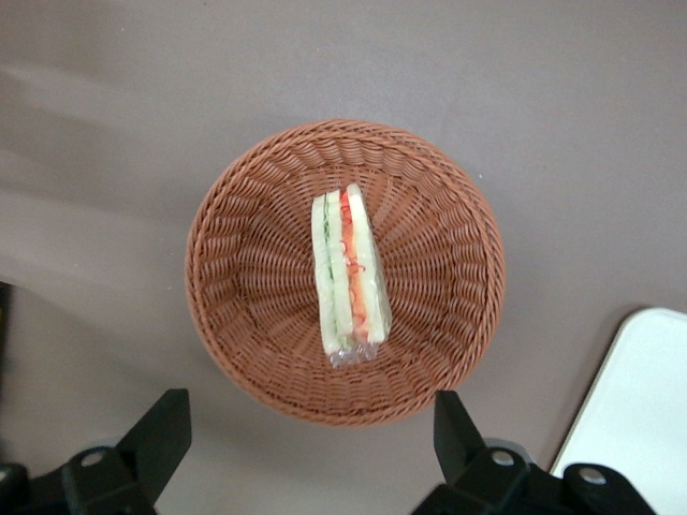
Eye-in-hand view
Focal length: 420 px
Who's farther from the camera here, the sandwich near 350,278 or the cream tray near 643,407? The cream tray
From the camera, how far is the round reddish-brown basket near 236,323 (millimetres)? Approximately 425 mm
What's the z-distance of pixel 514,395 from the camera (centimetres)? Approximately 45.8 cm
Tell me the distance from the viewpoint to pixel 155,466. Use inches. Approximately 4.7 in
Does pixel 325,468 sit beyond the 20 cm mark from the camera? Yes
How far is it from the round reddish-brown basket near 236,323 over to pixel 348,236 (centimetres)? Approximately 16.1 cm
